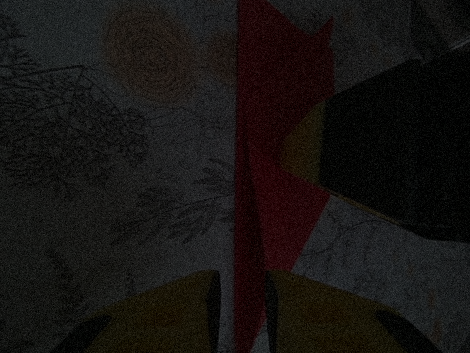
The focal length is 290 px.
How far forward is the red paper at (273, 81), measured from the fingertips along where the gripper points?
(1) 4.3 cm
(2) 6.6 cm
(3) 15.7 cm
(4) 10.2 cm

4

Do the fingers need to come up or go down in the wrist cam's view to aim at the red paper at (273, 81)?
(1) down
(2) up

2

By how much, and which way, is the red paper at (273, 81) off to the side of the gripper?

right: 1.8 cm

